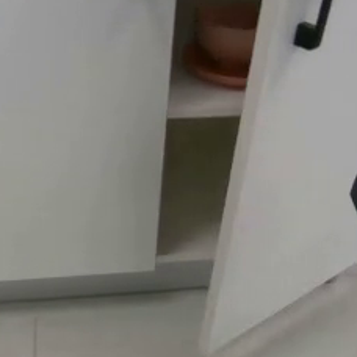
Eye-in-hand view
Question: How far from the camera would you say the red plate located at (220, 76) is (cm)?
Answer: 79.1

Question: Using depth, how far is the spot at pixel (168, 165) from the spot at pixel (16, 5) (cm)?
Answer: 51.2

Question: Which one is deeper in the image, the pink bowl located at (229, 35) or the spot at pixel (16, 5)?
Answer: pink bowl located at (229, 35)

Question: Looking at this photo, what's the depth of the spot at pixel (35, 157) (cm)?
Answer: 70.6

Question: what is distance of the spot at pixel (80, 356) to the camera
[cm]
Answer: 83.0

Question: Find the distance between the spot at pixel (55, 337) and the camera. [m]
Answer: 0.854

